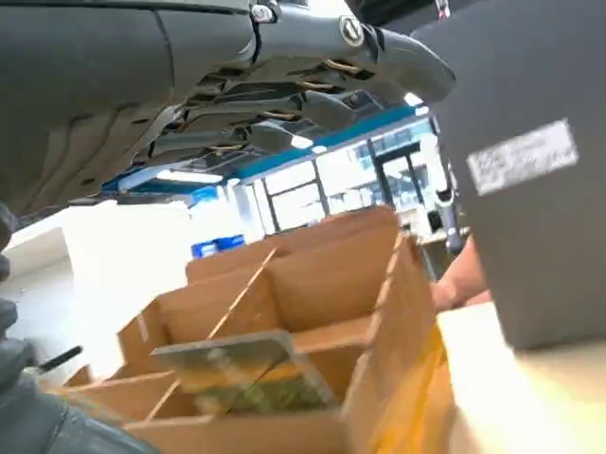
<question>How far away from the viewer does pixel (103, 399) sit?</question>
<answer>Roughly 0.219 m from the viewpoint.</answer>
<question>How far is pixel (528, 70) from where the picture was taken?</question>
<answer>0.272 m, roughly.</answer>
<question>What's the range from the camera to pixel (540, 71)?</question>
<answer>Pixel (540, 71) sits about 0.270 m away.</answer>
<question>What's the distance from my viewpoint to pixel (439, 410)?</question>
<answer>The depth is 0.216 m.</answer>
